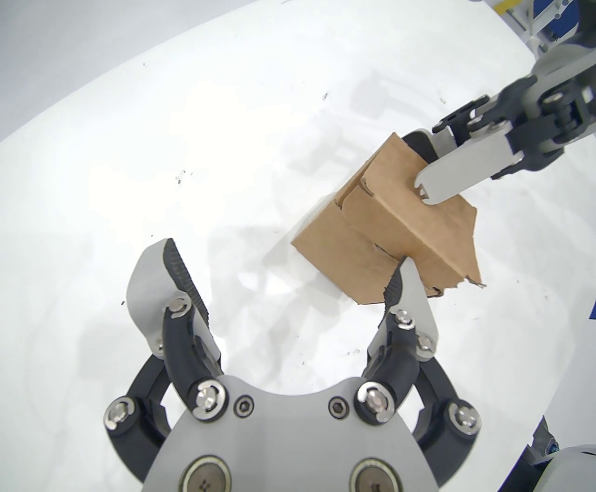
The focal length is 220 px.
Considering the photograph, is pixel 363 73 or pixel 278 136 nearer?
pixel 278 136

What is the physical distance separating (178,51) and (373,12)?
26.2 cm

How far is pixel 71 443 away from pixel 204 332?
183 mm

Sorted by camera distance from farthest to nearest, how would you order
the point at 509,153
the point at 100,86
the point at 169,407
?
the point at 100,86
the point at 169,407
the point at 509,153

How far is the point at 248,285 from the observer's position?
19.0cm

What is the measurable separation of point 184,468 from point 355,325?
6.97 inches

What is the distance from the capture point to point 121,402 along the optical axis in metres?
0.067

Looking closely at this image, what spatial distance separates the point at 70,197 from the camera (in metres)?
0.175

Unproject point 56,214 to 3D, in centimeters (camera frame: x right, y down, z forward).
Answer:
(-19.2, -3.1, 17.0)

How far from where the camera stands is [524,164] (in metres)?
0.108

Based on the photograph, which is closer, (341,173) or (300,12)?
(341,173)

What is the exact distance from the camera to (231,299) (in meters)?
0.185

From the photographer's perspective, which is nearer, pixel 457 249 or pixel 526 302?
pixel 457 249

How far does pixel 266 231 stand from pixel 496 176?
161 millimetres

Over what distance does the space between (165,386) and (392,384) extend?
0.080 meters

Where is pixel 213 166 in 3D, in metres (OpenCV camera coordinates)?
(-0.070, -0.079, 0.202)

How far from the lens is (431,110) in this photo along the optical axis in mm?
263

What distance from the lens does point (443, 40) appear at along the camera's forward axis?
29.1cm

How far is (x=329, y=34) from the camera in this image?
0.832 ft

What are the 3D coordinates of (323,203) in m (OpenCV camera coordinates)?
(0.032, -0.047, 0.216)

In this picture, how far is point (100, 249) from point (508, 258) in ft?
1.368

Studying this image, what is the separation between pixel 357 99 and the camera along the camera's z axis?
0.802 ft

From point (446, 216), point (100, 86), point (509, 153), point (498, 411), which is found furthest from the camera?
point (498, 411)
